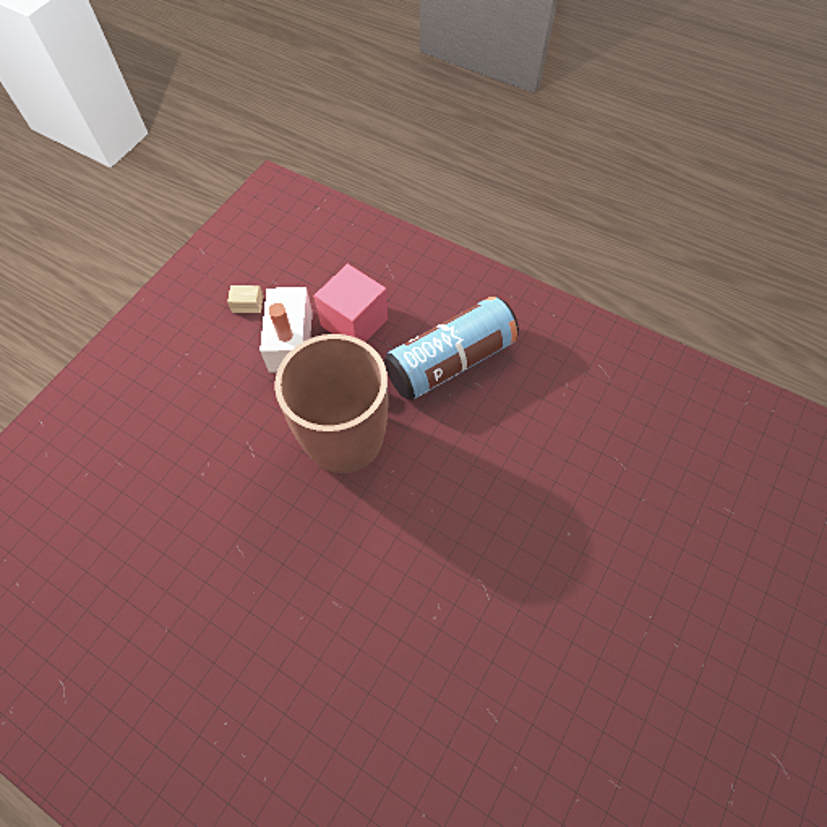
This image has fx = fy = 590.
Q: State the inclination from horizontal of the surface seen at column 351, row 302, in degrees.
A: 0°
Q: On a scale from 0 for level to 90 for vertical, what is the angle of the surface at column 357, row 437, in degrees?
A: 89°
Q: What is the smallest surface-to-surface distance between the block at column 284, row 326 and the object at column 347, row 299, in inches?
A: 0.4in
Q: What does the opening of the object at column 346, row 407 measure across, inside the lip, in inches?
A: 3.3in
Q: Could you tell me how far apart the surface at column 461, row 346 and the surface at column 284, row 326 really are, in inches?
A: 6.8in
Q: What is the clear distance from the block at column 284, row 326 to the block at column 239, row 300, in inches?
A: 0.6in
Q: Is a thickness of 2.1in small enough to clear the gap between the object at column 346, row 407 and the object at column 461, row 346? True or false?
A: false
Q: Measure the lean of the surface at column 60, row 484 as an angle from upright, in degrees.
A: 90°
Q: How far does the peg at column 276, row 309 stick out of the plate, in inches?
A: 1.6in
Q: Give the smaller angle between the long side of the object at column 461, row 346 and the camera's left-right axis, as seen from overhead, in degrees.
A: 33°
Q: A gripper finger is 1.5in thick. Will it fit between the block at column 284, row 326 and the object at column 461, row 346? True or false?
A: true
